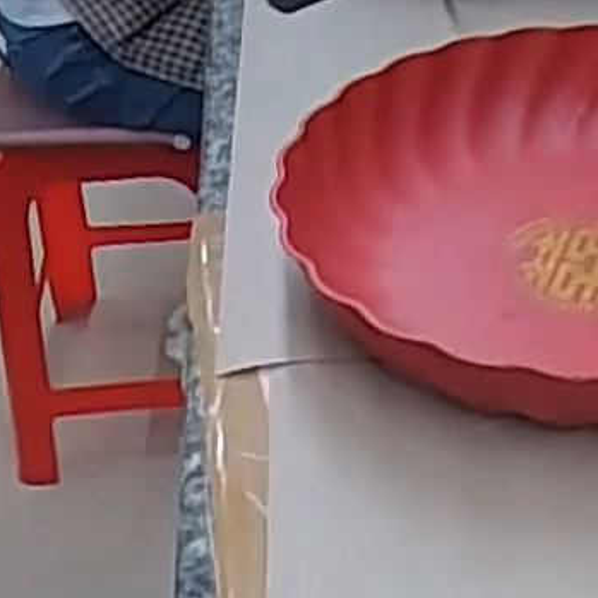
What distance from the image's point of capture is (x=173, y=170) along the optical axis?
1.295 m

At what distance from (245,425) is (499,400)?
3.92 inches

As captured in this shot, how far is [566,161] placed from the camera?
578 millimetres

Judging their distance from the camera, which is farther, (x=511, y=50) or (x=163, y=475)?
(x=163, y=475)

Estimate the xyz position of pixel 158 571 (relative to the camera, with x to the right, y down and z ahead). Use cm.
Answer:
(-18.1, 35.2, 166.8)

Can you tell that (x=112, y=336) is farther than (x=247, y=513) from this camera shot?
Yes

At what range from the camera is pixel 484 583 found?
1.325 feet

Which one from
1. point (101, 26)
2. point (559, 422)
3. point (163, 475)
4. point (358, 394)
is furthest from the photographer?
point (163, 475)

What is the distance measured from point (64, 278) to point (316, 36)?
3.477ft

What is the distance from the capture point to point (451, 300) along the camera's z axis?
514 mm

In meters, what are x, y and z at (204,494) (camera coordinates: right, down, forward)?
(-0.033, 0.069, 0.452)

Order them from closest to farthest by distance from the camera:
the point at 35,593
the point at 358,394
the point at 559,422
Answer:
the point at 559,422 < the point at 358,394 < the point at 35,593

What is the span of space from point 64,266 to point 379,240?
1.276 metres

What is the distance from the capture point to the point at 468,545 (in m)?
0.416

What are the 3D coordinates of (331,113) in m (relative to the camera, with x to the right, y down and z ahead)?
(0.015, -0.083, 0.564)

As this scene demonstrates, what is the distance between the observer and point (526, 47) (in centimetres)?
59.9

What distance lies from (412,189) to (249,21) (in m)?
0.260

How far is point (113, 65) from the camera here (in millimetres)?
1211

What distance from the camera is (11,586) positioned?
1.742 m

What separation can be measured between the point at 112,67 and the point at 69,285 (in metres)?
0.638

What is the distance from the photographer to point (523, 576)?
40.4 centimetres

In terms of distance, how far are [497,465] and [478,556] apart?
0.039 metres

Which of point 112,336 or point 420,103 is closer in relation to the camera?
point 420,103
